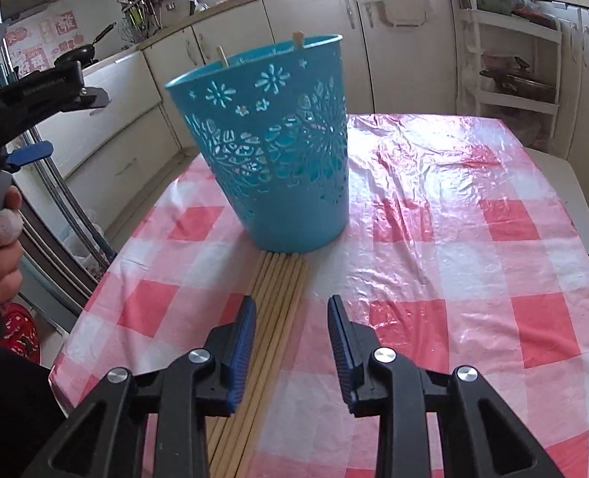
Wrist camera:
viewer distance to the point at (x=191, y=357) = 8 cm
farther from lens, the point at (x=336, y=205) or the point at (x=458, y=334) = the point at (x=336, y=205)
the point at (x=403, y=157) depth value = 30 cm
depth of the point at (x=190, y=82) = 13 cm
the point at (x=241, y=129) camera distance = 15 cm
